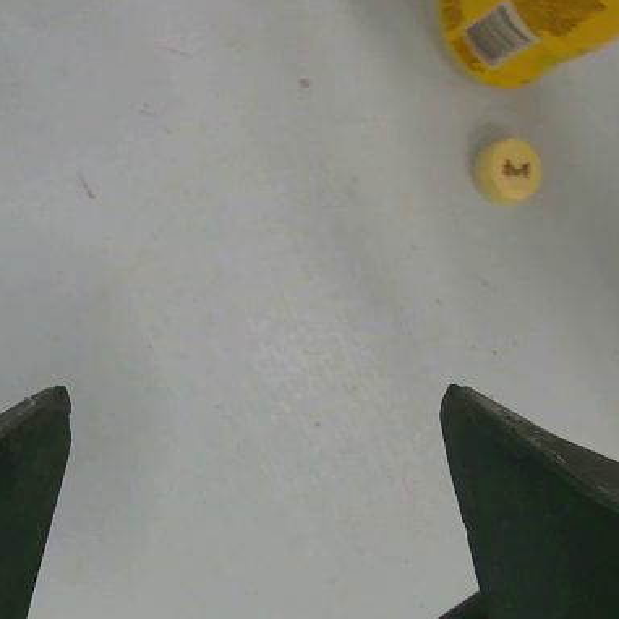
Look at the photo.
If you ran np.flipud on the photo, which side would the yellow cap located at (x=508, y=169) appear on, left or right?
=> Right
Which half of the photo, right or left, would you crop off to keep the yellow bottle located at (x=529, y=2)?
=> Left
Moving the yellow cap located at (x=508, y=169) which way, right or left, would make it less off-centre in the picture?
=> Left
If this image were displayed mirrored, would the yellow bottle located at (x=529, y=2) show up on the right or left half?
=> Left
